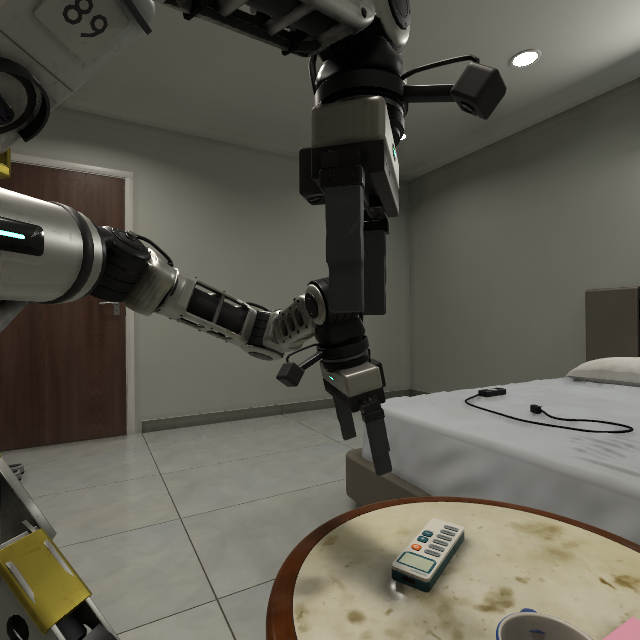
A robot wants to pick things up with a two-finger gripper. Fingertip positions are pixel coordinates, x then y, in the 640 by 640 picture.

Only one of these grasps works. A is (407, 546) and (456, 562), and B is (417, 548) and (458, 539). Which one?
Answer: A

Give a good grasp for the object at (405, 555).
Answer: [[403, 547], [455, 569]]

